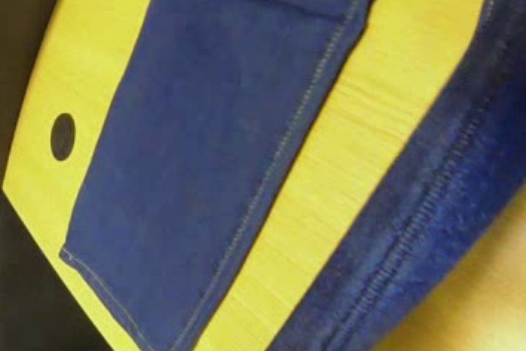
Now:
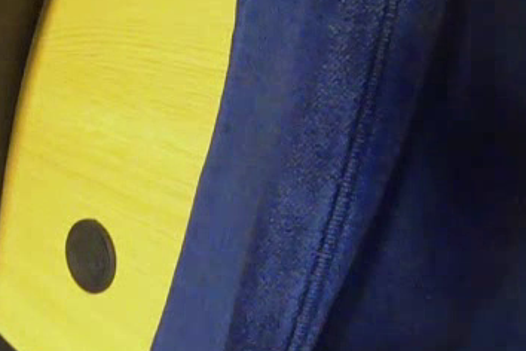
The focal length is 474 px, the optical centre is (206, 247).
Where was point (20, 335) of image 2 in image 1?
[18, 187]
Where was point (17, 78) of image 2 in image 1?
[49, 20]
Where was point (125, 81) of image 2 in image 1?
[97, 29]
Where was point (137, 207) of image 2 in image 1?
[87, 102]
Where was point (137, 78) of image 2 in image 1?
[102, 28]
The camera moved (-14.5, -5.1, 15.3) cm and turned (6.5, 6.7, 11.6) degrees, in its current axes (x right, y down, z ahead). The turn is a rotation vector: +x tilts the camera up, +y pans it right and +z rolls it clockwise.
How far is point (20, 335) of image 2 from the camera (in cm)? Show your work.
Same point in image 1: (18, 187)
Lens distortion: too large to triangulate
Depth ≈ 36.8 cm
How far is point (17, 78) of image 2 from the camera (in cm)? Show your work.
Same point in image 1: (49, 20)
Lens distortion: too large to triangulate
Depth ≈ 31.9 cm
